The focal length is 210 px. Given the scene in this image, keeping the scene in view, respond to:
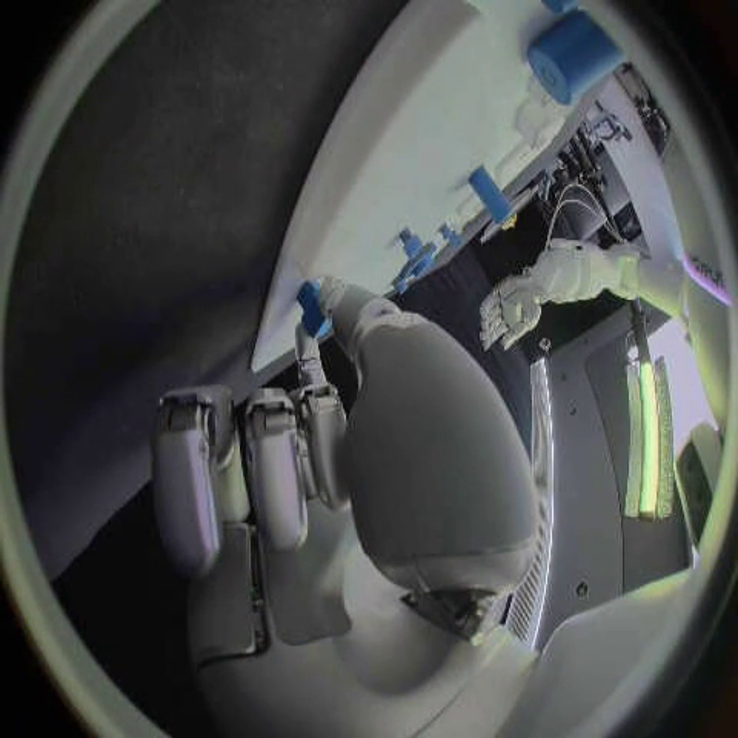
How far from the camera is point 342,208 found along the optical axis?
0.067 metres

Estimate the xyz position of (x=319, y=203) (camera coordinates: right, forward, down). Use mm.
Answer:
(-17, 69, -51)

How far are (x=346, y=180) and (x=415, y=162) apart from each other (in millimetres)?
33

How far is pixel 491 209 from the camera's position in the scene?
0.383 feet

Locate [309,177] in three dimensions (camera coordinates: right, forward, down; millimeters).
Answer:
(-20, 65, -59)

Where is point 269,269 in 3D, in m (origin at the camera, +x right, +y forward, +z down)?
(-0.049, 0.098, -0.041)

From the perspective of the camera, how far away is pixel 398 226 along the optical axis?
117 mm

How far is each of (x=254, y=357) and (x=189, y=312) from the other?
0.081 metres

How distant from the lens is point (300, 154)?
57 mm

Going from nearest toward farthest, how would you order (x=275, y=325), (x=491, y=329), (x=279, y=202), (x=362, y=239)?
1. (x=279, y=202)
2. (x=362, y=239)
3. (x=275, y=325)
4. (x=491, y=329)

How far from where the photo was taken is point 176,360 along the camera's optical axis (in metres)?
0.087

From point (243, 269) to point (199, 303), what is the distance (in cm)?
2.4

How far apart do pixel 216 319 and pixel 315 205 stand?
0.070 meters

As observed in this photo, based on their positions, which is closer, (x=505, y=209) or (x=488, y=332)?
(x=505, y=209)

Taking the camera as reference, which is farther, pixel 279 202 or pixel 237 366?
pixel 237 366

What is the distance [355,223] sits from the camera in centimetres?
8.1

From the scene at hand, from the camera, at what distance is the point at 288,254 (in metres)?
0.088

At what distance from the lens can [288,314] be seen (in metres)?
0.138

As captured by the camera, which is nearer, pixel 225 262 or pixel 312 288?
pixel 225 262

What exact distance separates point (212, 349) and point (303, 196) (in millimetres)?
92

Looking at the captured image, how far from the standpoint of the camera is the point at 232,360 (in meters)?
0.139

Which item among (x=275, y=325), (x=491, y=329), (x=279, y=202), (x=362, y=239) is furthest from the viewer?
(x=491, y=329)
